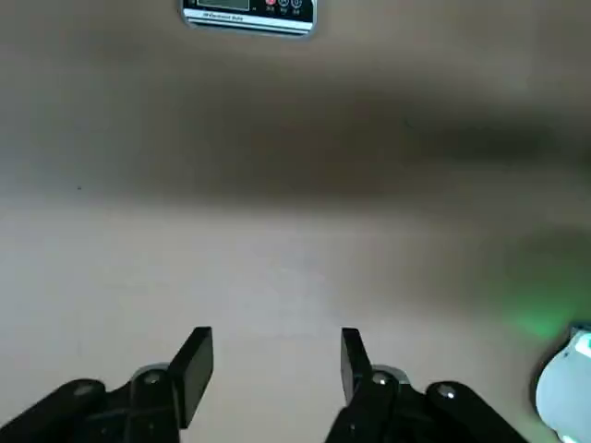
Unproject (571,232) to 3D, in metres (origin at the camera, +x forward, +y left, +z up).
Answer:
(0.535, -0.413, -0.008)

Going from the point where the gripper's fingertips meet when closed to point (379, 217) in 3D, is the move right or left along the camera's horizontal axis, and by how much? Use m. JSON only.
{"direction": "right", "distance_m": 0.116}

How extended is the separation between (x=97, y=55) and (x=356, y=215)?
13.66 inches

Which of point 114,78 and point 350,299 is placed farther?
point 350,299

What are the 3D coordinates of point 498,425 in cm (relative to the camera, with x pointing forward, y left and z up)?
(8.5, -4.8, -4.8)

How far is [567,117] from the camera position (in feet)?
1.67

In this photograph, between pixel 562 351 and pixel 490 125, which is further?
pixel 562 351

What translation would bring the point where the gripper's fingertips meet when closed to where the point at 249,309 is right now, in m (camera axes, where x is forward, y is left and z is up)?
(0.294, 0.051, -0.054)

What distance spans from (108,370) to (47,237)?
0.17m

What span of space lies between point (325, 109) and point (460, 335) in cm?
37.3

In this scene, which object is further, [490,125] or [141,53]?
[490,125]

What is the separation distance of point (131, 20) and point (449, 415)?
0.46 meters

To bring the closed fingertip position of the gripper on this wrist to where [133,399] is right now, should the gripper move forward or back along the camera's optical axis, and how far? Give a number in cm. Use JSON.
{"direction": "back", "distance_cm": 6.1}

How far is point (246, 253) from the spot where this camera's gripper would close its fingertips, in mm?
290

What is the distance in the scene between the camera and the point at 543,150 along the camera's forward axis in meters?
0.51

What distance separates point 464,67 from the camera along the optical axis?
468 mm

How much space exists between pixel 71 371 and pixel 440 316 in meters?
0.48

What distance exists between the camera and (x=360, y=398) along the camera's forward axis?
0.10 meters

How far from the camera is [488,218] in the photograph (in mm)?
503

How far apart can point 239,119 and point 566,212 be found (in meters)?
0.49

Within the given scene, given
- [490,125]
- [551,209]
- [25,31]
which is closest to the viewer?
[25,31]

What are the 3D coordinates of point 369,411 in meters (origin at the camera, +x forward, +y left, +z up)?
(0.087, -0.018, -0.045)

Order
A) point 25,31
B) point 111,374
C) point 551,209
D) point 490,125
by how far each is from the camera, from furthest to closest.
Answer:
1. point 551,209
2. point 490,125
3. point 111,374
4. point 25,31

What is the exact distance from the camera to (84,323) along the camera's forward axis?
41.2 cm

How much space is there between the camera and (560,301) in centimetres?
54.7

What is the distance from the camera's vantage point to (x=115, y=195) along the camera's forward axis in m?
0.40

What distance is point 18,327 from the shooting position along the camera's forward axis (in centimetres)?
39.8
